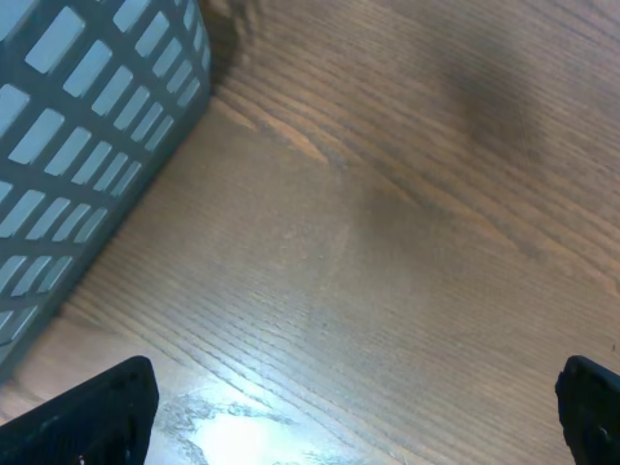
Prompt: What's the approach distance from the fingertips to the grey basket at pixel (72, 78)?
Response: Around 11.7 cm

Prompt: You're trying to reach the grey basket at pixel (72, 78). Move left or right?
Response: Left

